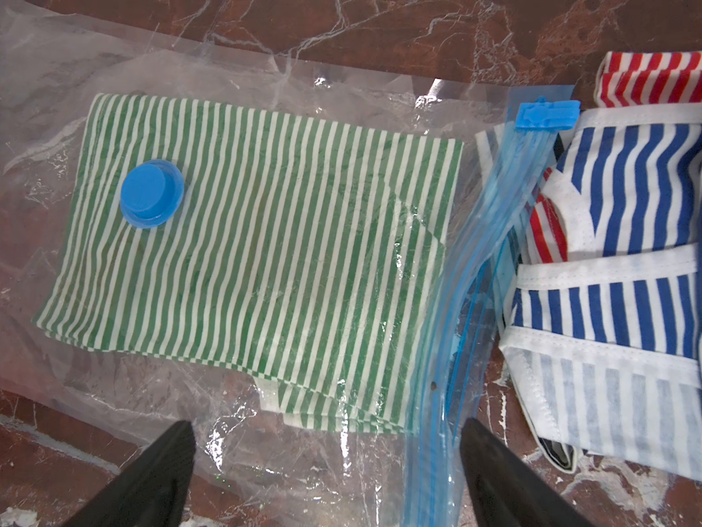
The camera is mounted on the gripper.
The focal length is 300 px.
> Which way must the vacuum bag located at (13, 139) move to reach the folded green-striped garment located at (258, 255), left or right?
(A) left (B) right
(B)
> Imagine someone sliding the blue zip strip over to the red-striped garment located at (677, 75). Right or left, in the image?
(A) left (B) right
(B)
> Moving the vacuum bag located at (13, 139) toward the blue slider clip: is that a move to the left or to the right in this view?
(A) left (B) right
(B)
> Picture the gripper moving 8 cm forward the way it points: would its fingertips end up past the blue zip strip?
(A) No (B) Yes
(A)
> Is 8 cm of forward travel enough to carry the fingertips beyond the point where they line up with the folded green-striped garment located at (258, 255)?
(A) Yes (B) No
(B)
